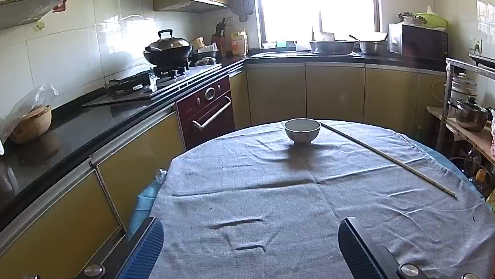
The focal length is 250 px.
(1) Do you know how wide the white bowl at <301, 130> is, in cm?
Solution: 9.9 cm
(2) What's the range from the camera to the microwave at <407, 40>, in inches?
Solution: 55.3 in
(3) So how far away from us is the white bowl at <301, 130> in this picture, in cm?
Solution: 75.8 cm
